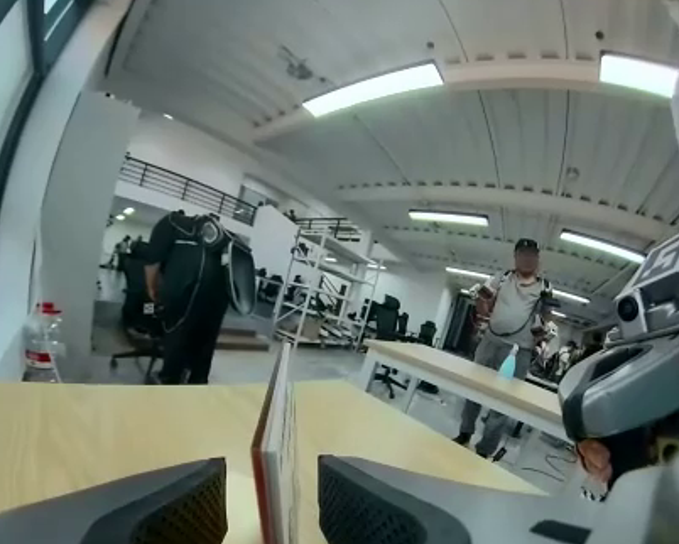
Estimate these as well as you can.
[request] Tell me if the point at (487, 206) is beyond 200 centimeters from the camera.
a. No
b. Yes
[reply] b
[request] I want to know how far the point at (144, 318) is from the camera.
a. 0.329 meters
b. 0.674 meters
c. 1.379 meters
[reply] c
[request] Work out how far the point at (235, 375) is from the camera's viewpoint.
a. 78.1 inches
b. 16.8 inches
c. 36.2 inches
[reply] a
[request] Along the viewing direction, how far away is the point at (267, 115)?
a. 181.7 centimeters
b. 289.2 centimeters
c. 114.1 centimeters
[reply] b
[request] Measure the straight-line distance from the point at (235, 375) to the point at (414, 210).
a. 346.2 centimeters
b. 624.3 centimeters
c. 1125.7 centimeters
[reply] a
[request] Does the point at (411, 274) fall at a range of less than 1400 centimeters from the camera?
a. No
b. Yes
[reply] b
